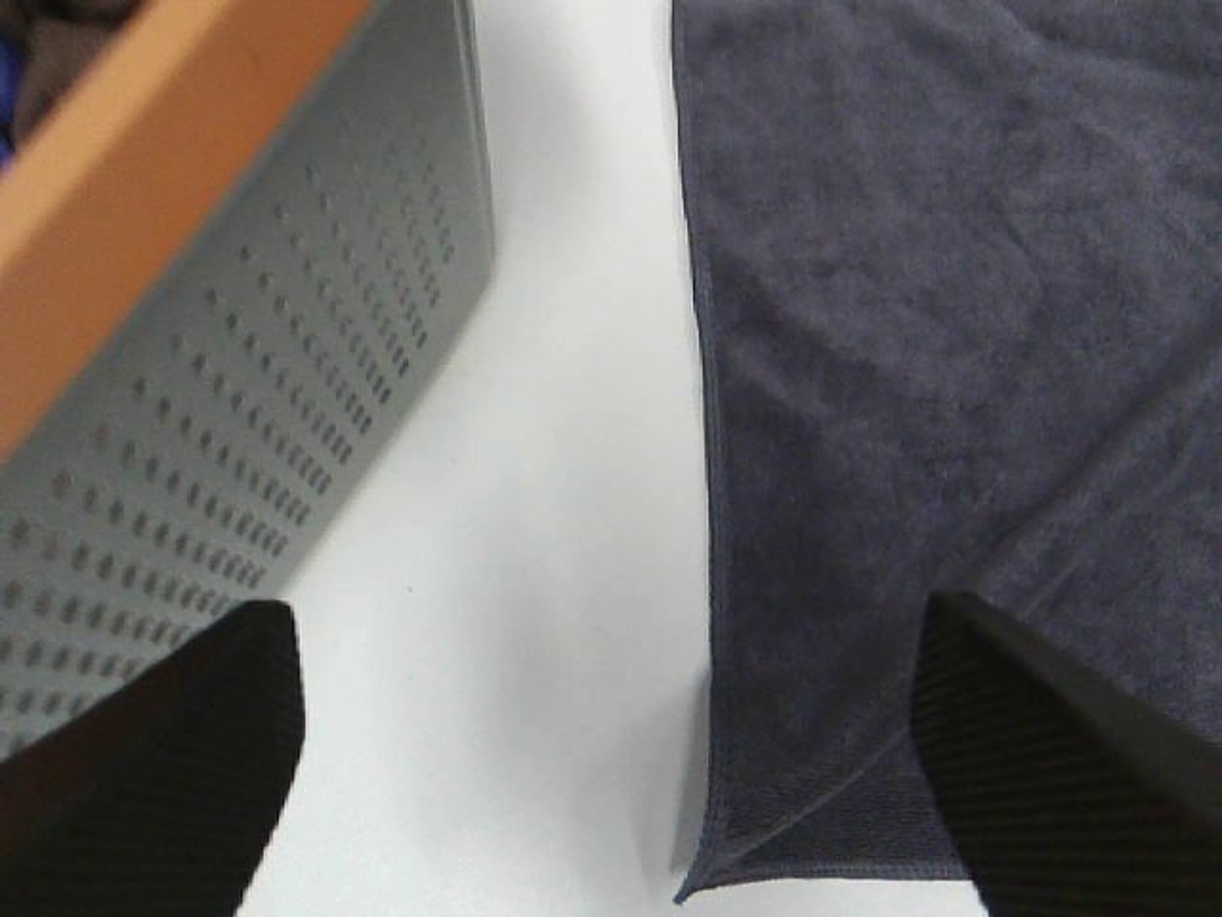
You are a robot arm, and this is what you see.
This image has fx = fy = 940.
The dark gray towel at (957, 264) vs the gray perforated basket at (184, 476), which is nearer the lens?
the gray perforated basket
